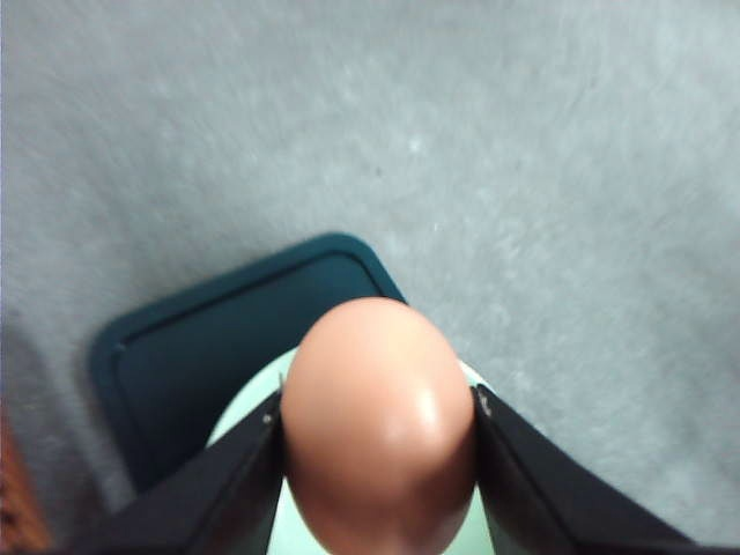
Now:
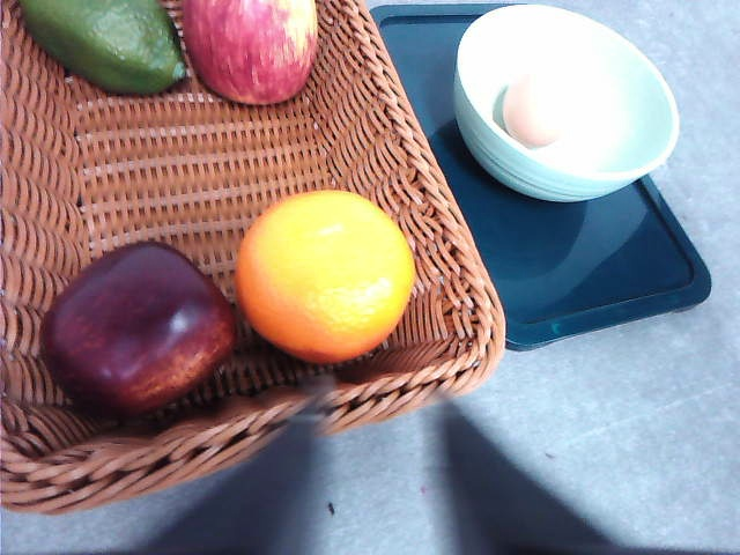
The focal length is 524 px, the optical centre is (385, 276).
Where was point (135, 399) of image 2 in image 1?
out of view
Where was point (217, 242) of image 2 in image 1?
out of view
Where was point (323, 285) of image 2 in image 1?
out of view
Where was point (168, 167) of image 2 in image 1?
out of view
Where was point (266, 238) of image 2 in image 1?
out of view
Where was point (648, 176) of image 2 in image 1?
hidden
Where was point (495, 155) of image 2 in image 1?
out of view
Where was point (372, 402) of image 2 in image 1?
out of view
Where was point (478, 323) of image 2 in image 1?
out of view
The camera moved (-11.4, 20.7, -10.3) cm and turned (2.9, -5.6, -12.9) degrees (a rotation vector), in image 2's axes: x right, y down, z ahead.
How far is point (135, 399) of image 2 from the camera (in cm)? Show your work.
Same point in image 1: out of view, so can't triangulate
Depth ~ 18.3 cm
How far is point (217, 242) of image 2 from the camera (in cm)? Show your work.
Same point in image 1: out of view, so can't triangulate
Depth ~ 26.8 cm
